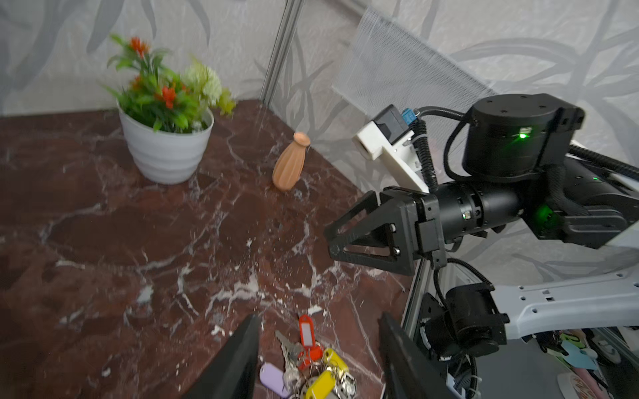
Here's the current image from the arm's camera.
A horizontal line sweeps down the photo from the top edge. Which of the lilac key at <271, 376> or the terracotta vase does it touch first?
the terracotta vase
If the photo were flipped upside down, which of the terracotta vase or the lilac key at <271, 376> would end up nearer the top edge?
the lilac key
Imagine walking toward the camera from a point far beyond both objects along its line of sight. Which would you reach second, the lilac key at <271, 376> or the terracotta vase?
the lilac key
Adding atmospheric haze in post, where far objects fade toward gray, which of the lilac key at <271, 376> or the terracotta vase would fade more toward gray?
the terracotta vase
